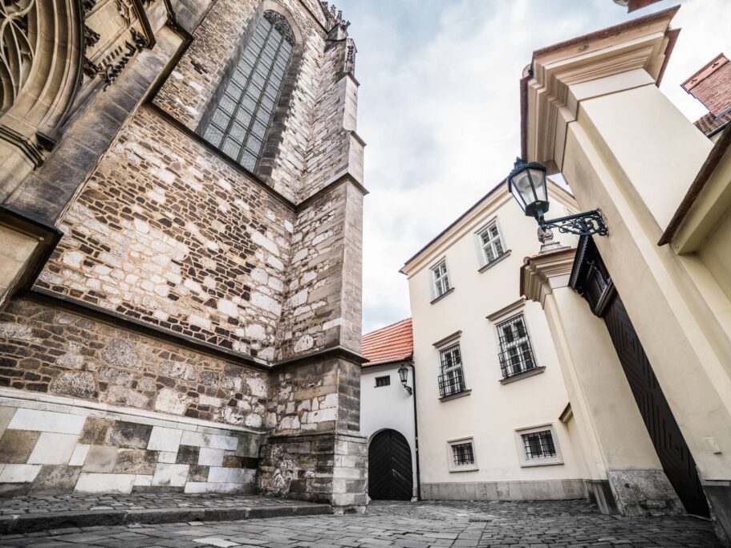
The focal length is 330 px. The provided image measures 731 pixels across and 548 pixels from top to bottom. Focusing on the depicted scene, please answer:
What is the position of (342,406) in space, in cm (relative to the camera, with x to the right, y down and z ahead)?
(-35, 202, 508)

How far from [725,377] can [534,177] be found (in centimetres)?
231

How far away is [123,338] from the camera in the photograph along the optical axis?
4.64 metres

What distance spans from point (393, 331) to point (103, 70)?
43.9ft

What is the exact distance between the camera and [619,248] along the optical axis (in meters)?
3.31

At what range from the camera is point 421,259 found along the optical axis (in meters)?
14.2

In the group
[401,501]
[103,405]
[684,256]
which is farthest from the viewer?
[401,501]

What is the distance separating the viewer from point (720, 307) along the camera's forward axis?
2.27 meters

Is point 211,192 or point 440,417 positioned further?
point 440,417

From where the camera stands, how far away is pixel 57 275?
171 inches

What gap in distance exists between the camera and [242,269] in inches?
262

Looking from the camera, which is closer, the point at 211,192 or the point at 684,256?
the point at 684,256

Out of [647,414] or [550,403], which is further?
[550,403]

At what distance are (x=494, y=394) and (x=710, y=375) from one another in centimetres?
747

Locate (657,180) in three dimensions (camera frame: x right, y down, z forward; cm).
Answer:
(256, -82, 287)

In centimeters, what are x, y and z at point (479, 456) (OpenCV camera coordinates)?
(309, 493, 896)

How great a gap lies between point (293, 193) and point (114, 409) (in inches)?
238

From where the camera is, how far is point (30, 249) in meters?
3.29

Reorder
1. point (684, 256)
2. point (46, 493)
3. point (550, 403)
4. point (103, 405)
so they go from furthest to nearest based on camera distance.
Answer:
point (550, 403) → point (103, 405) → point (46, 493) → point (684, 256)

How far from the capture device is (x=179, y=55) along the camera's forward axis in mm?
5933

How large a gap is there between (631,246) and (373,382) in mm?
10825

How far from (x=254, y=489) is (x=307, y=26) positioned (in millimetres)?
15703

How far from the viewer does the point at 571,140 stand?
389 centimetres
